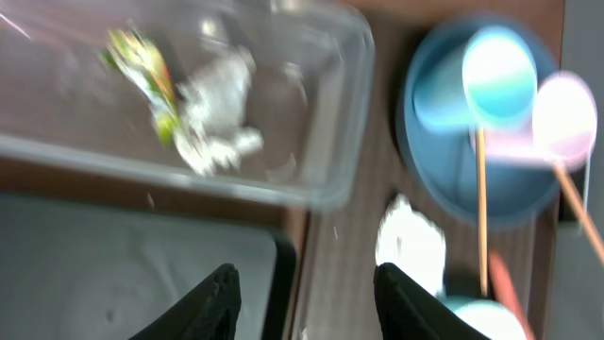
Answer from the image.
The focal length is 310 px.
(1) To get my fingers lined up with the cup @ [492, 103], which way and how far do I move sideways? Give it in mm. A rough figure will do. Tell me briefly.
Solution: My estimate is 171 mm to the right.
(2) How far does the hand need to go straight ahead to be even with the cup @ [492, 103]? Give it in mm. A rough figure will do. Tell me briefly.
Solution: Looks like 205 mm.
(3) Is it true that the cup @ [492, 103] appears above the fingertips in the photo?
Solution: Yes.
